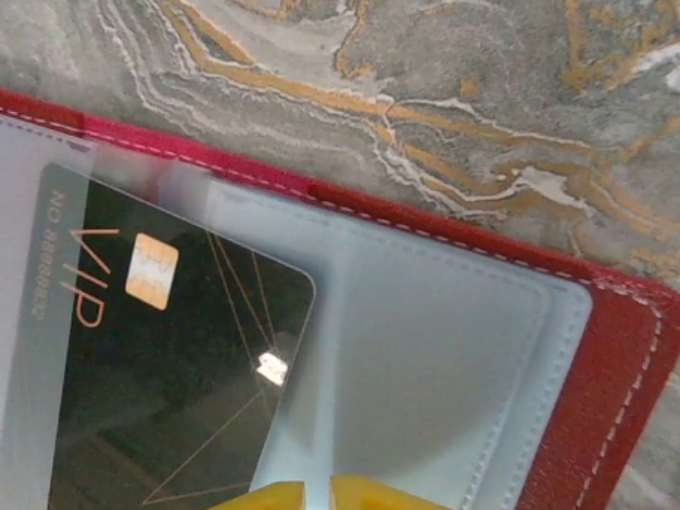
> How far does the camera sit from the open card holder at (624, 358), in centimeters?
8.7 centimeters
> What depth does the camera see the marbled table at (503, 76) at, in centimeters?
8.7 centimeters
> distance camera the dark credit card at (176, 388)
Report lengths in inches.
4.2 inches
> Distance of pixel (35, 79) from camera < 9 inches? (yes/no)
yes
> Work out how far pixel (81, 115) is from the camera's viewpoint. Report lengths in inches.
4.1 inches
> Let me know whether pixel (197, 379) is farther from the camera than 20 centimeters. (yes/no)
no
